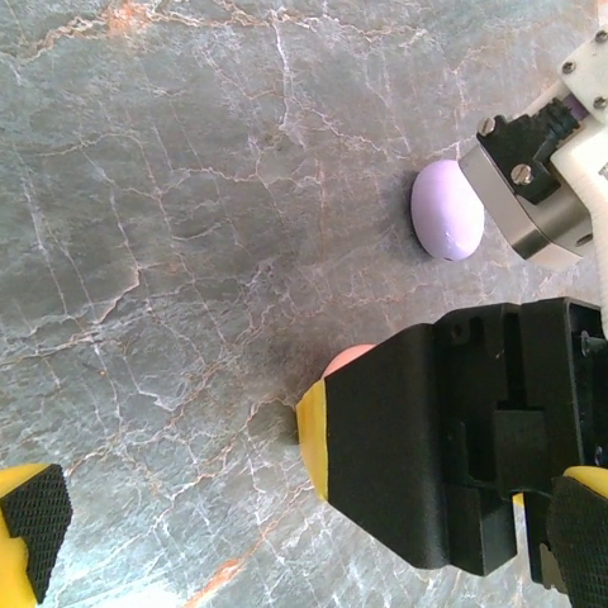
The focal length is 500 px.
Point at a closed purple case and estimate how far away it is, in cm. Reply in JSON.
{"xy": [446, 210], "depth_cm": 22.9}
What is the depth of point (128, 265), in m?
0.138
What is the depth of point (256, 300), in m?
0.170
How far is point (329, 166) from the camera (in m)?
0.202
